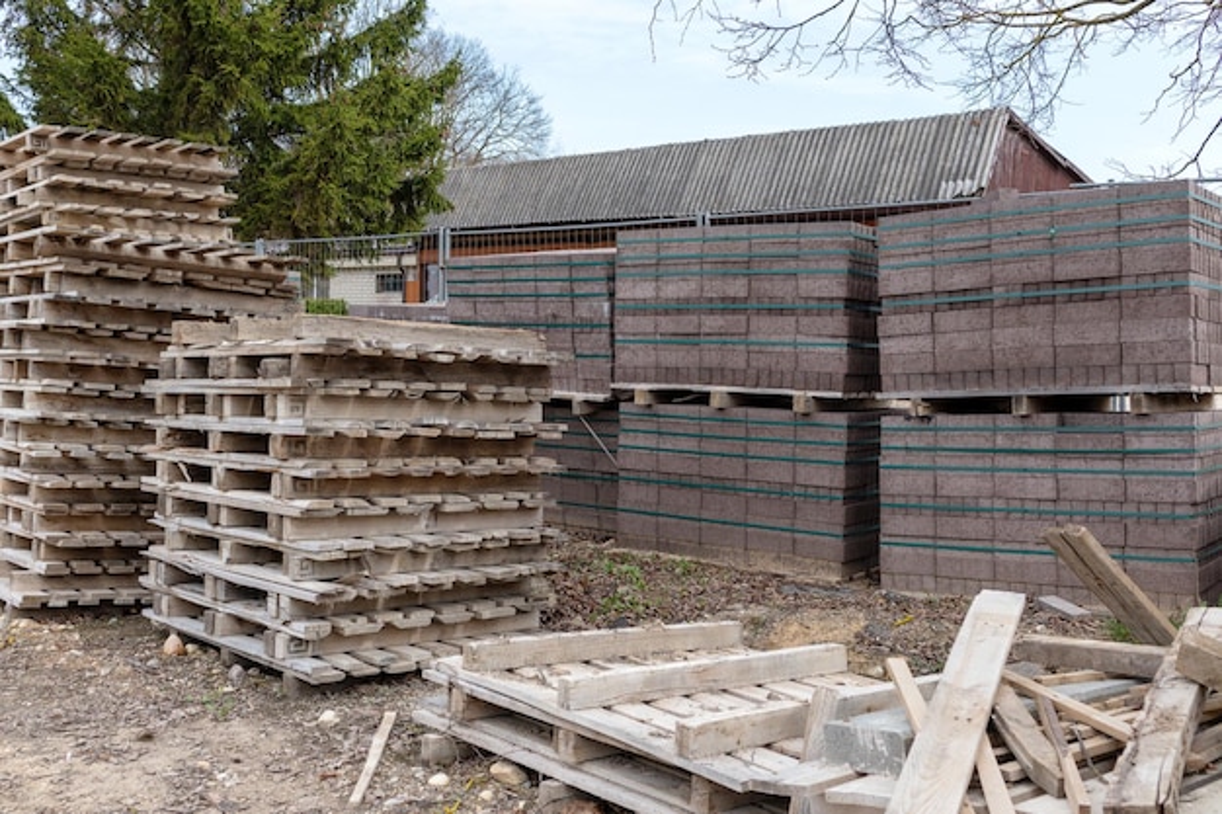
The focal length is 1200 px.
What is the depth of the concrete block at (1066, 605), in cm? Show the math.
Opposite edges: (1036, 597), (1089, 618)
Actual size: about 39.0 cm
Apparent size = sqrt((1089 - 1036)^2 + (618 - 597)^2) = 57 px
Distance from the camera = focal length * actual size / apparent size = 1200 * 39.0 / 57 = 821.1 cm
